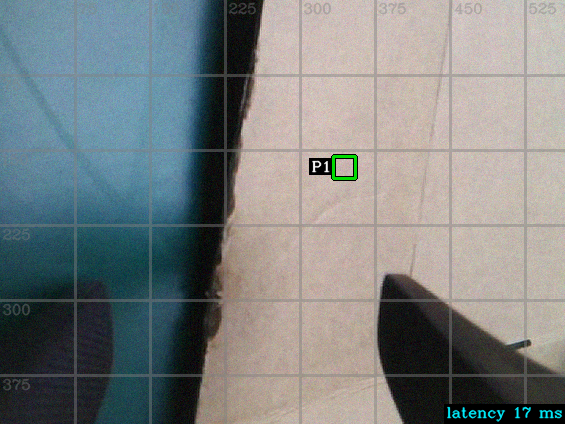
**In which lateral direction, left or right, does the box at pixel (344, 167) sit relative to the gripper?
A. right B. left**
A. right

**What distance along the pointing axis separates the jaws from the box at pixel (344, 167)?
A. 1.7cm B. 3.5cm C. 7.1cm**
C. 7.1cm

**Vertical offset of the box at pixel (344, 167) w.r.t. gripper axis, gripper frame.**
1.2cm up

